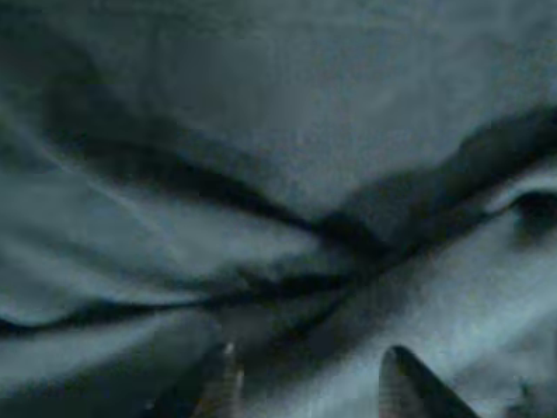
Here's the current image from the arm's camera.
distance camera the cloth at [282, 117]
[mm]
141 mm
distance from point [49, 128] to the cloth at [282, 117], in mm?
79 mm
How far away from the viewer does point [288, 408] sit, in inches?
5.3 in
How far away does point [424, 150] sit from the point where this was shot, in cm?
13.5 cm
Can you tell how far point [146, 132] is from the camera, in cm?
15.0 cm
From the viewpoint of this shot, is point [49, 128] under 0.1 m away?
nope
